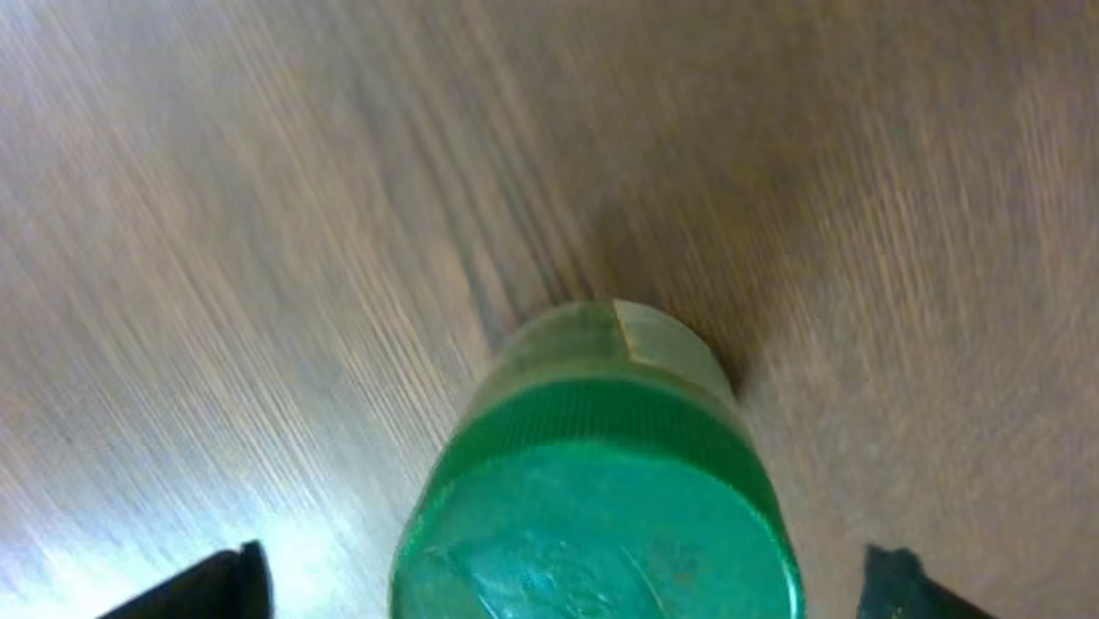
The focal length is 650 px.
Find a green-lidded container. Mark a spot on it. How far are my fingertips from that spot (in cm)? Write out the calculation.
Where the fingertips would meet: pixel (546, 594), depth ~ 9.5 cm
Green-lidded container: pixel (596, 590), depth ~ 9.7 cm
Forward = object depth - fingertip depth = 9.7 - 9.5 = 0.2 cm
Right of the fingertips ~ 0.7 cm
Down from the fingertips ~ 0.0 cm
Total distance = sqrt(forward**2 + right**2 + down**2) = sqrt(0.2**2 + 0.7**2 + 0.0**2) = 0.7 cm
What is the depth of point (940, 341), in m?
0.162
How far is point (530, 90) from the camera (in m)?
0.153
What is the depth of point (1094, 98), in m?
0.142
